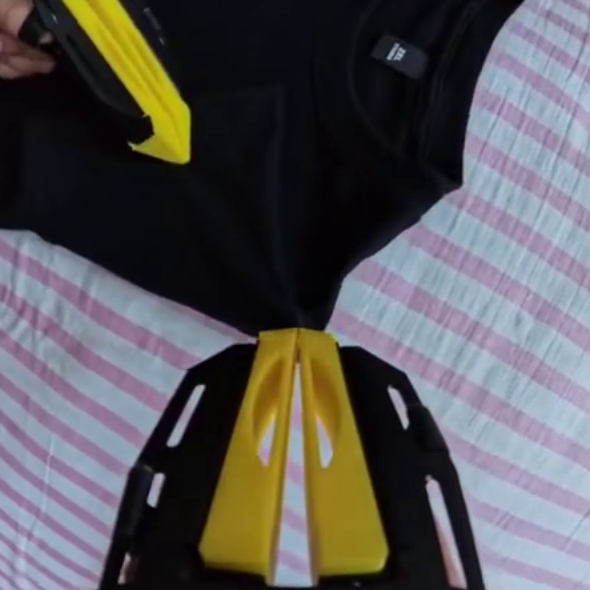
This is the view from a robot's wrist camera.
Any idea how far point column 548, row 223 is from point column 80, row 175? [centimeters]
Around 42.3 cm.
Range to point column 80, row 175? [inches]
Depth: 12.3 in.
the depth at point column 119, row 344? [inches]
Depth: 12.6 in.
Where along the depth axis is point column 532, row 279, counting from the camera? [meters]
Its depth is about 0.279 m.
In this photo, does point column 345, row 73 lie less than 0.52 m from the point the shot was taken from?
Yes
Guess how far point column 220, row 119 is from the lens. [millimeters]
Point column 220, row 119 sits about 302 mm away.
